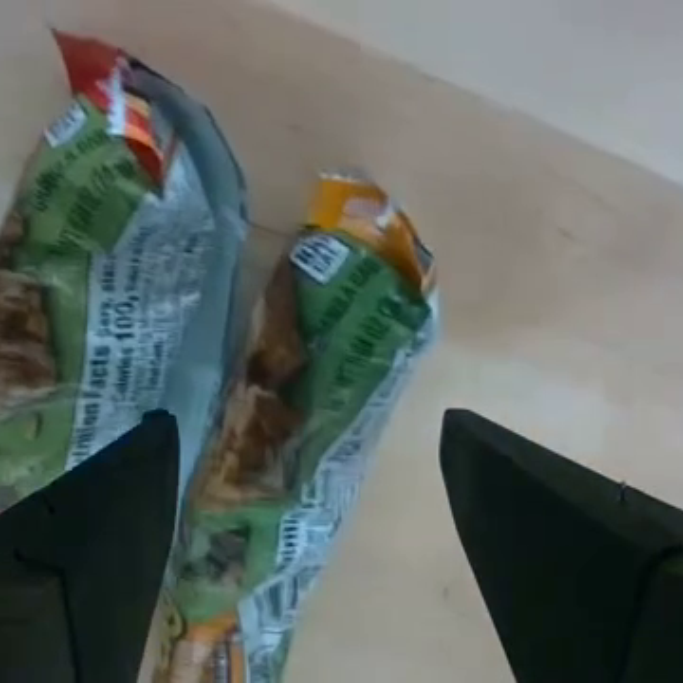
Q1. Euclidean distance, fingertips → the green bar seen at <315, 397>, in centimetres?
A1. 1.3 cm

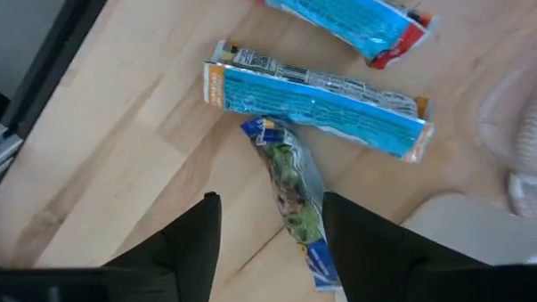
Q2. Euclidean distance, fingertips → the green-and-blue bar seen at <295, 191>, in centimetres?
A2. 6.4 cm

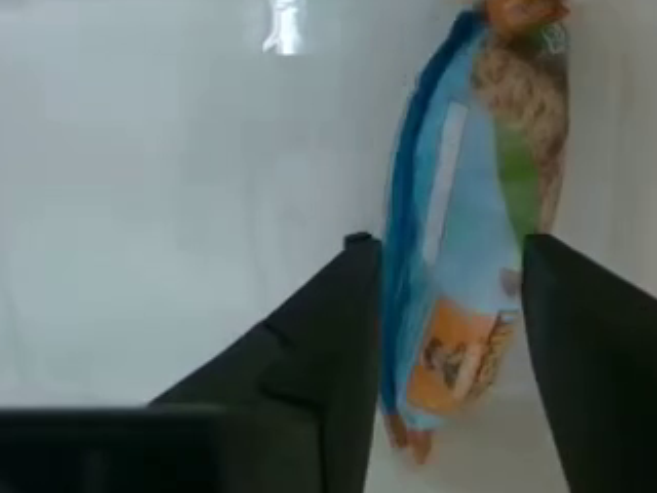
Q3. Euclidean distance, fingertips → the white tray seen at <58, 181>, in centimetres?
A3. 13.0 cm

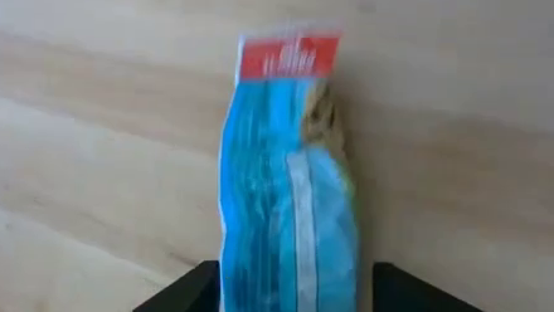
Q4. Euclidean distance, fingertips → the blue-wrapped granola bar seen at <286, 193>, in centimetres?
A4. 2.4 cm

